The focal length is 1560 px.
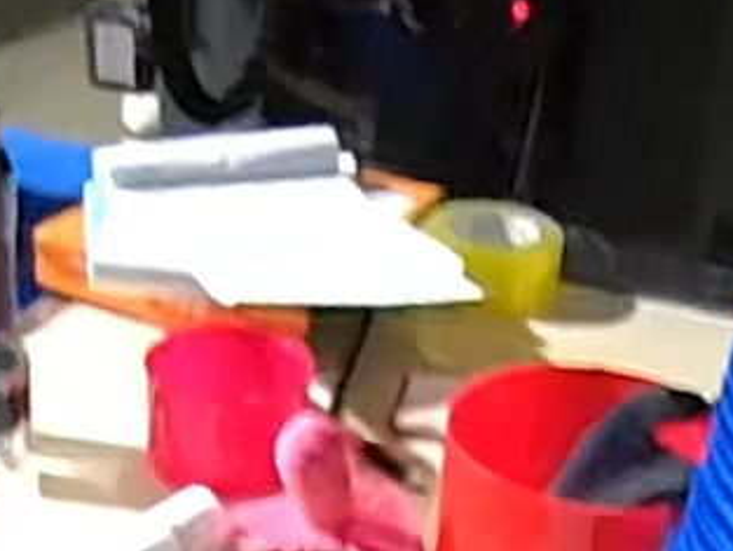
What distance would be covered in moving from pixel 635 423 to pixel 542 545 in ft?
0.298

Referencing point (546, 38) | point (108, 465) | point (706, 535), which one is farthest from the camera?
point (546, 38)

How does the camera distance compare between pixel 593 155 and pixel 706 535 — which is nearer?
pixel 706 535

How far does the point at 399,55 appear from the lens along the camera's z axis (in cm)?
179.8

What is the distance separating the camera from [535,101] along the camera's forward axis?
78.61 inches

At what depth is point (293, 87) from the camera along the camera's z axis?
1902 mm

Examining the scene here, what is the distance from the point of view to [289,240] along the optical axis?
1169 millimetres

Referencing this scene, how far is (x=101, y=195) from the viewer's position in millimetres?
1225

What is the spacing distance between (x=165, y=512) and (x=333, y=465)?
101mm

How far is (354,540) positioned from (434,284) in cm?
30.3

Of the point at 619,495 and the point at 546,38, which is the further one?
the point at 546,38

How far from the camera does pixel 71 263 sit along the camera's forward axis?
3.780 feet

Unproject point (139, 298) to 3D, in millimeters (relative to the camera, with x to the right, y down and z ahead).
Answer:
(-162, 18, 1145)

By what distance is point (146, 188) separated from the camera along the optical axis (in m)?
1.225

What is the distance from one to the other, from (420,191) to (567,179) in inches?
30.62

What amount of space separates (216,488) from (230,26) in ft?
3.790

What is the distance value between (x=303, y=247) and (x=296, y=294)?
0.226ft

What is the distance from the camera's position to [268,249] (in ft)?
3.762

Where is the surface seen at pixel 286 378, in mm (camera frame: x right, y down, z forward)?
(-49, 64, 974)

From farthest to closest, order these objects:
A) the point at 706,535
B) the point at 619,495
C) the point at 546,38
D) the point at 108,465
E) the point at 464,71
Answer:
the point at 546,38, the point at 464,71, the point at 108,465, the point at 619,495, the point at 706,535

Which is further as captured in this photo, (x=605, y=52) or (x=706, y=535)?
(x=605, y=52)

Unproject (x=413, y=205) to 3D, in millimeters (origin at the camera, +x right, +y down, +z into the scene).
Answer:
(39, -56, 1271)

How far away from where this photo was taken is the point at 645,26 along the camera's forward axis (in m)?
1.961
